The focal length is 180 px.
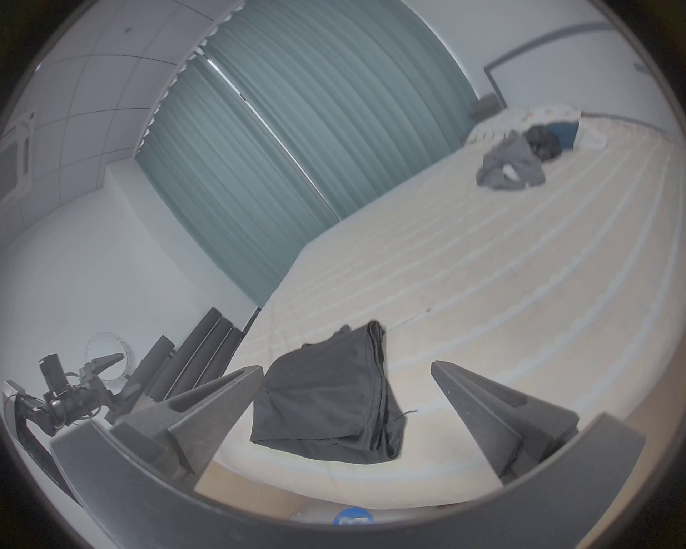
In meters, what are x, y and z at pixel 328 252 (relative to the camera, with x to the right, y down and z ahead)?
(-0.072, -0.115, 0.944)

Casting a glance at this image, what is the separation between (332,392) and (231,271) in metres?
2.452

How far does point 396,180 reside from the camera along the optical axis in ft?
4.787

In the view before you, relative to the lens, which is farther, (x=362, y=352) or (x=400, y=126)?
(x=400, y=126)

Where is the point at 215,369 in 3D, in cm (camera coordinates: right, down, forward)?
(-134.9, 99.5, 159.8)

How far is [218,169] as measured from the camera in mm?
1513

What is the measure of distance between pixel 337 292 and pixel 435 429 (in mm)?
439

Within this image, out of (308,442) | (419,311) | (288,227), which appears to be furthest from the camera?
(288,227)

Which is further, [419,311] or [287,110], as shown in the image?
[287,110]

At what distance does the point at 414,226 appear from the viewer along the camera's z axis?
56.7 centimetres

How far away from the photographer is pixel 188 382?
4.253 ft

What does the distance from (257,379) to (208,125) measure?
2307 mm

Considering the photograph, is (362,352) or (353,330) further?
(353,330)

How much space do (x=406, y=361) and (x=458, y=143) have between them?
1814mm

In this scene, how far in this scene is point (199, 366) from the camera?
1.483m

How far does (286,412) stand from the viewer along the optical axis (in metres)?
0.289

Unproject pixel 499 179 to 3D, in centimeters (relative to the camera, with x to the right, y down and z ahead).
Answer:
(44.1, -27.0, 38.9)

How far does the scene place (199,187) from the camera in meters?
1.625

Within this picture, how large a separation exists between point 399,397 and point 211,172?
2.317 m

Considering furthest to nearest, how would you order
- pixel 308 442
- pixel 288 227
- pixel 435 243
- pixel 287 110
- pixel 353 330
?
pixel 288 227 > pixel 287 110 > pixel 435 243 > pixel 353 330 > pixel 308 442

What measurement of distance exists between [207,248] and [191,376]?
1547 millimetres

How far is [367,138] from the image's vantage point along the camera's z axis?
1.295 m

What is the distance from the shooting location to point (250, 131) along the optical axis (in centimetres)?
130.0
